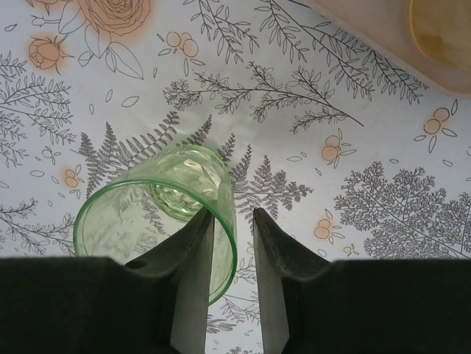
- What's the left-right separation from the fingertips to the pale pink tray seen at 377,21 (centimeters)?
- Right: 7.5 centimeters.
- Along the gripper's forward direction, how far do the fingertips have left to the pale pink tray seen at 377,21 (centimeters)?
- 7.7 centimeters.
